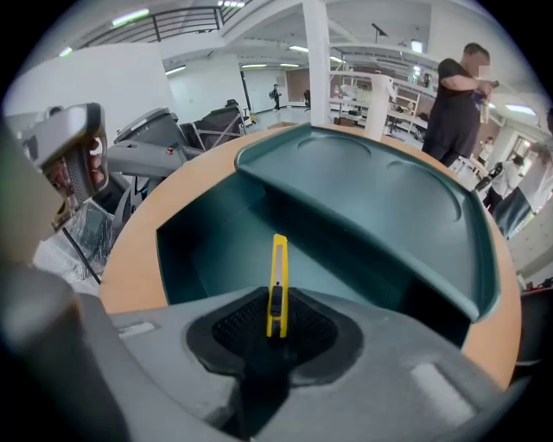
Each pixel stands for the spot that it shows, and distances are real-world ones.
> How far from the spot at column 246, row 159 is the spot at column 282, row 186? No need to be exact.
6 cm.
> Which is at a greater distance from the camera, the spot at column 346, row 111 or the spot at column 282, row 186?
The spot at column 346, row 111.
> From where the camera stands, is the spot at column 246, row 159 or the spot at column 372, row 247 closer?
The spot at column 372, row 247.
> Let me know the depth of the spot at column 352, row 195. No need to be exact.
9 cm.
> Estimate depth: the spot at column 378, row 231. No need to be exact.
7 cm.
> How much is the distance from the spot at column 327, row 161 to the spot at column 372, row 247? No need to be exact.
9 cm.
